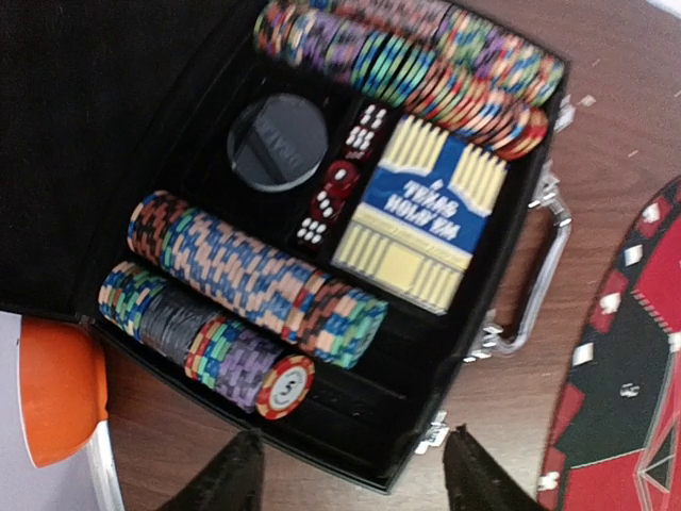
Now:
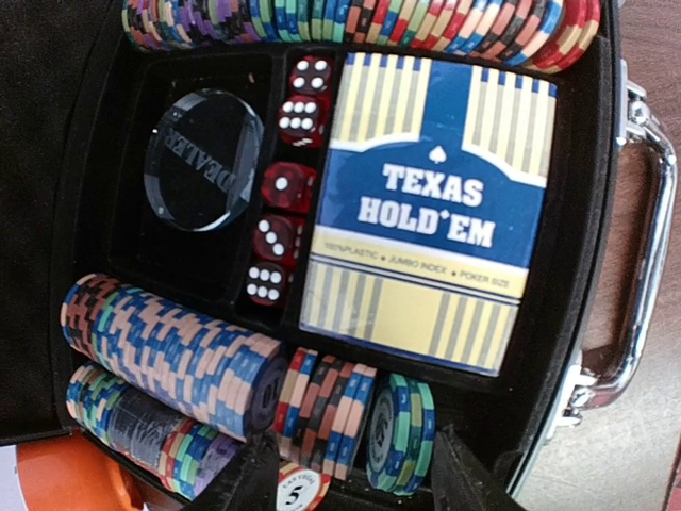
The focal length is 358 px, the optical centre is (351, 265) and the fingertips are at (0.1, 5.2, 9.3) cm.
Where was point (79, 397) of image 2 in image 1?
[119, 284]
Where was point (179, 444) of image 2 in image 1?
[216, 329]
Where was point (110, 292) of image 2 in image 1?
[187, 206]
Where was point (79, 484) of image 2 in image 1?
[65, 377]
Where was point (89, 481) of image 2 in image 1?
[74, 376]
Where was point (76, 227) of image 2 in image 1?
[169, 153]
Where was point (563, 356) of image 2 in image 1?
[483, 308]
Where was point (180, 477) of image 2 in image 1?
[211, 354]
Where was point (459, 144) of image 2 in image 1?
[450, 181]
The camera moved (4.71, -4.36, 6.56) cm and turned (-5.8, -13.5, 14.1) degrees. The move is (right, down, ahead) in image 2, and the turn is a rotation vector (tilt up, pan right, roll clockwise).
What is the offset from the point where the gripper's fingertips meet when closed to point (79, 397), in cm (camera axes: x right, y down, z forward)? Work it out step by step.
Same point in image 1: (119, 284)
Lens distortion: too large to triangulate
Estimated depth ≈ 12.6 cm
Right of the camera ≈ -12.6 cm
Down from the camera ≈ 6.1 cm
Offset = (right, down, depth) − fingertips = (-12.6, 6.1, 12.6) − (0.1, 5.2, 9.3) = (-12.7, 0.9, 3.3) cm
Between the fingers? no
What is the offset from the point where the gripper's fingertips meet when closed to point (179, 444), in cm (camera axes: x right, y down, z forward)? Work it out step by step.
Same point in image 1: (216, 329)
Lens distortion: too large to triangulate
Estimated depth ≈ 11.5 cm
Right of the camera ≈ -6.6 cm
Down from the camera ≈ 6.8 cm
Offset = (right, down, depth) − fingertips = (-6.6, 6.8, 11.5) − (0.1, 5.2, 9.3) = (-6.7, 1.6, 2.2) cm
Between the fingers? no
